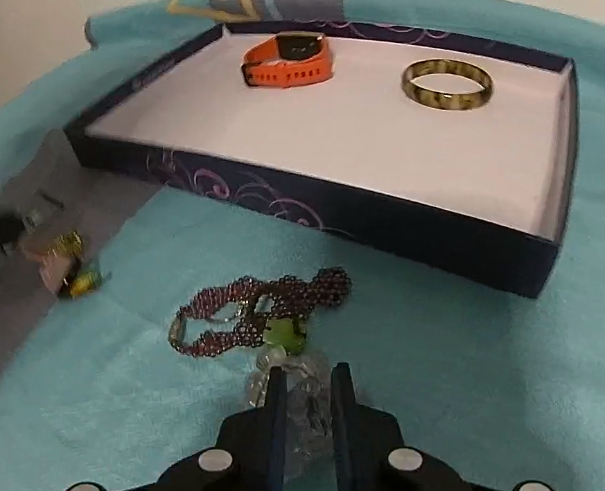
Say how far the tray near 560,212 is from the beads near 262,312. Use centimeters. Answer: It's about 12.2 centimeters.
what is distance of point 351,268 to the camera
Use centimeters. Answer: It's roughly 17.0 centimeters from the lens.
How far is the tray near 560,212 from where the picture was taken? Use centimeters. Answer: The camera is 14.1 centimeters from the tray near 560,212.
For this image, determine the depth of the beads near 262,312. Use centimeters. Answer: It's 16.1 centimeters away.
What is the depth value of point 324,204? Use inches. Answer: That's 6.7 inches.
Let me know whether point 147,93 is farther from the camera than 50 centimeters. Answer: No.
